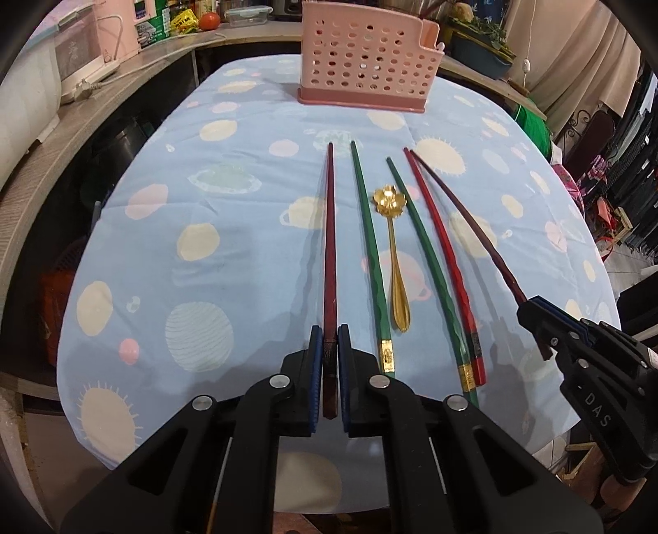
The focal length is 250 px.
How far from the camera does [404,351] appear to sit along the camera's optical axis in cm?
15.1

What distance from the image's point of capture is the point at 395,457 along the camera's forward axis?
44mm

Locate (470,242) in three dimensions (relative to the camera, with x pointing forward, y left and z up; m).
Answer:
(0.199, -0.125, 0.021)

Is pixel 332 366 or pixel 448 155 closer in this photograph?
pixel 332 366

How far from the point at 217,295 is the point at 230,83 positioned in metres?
0.37

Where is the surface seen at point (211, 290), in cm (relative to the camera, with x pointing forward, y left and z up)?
(15.6, 8.0, -1.6)

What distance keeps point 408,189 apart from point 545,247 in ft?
0.60

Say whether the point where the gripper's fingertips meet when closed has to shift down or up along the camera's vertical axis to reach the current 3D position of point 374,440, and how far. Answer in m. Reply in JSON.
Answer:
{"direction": "down", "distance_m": 0.069}

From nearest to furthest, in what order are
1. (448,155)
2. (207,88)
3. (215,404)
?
(215,404), (448,155), (207,88)

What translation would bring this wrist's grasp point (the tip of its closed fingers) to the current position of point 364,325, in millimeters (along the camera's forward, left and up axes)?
(27, -23, -3)

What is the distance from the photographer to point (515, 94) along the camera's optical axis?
1.728 feet

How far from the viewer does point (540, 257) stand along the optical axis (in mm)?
204

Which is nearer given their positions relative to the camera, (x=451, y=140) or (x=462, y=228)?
(x=462, y=228)

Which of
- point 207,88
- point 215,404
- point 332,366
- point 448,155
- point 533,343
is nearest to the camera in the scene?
point 215,404

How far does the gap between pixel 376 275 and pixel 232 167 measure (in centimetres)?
16.3

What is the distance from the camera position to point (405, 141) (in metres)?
0.26

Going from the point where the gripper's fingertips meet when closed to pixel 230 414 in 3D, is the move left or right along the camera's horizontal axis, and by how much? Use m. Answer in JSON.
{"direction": "left", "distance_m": 0.029}

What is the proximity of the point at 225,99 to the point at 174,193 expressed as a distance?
19.5cm

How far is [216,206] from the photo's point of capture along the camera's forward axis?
0.19 meters

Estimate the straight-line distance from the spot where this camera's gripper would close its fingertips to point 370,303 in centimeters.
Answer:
4.4

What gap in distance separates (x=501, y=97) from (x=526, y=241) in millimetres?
791

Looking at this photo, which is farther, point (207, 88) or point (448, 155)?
point (207, 88)

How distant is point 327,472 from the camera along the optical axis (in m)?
0.11

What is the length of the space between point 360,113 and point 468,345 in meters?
0.29

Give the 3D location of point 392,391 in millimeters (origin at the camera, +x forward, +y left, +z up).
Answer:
(68, -19, -38)

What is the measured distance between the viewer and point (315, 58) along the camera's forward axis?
228 mm

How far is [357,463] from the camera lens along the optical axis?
115mm
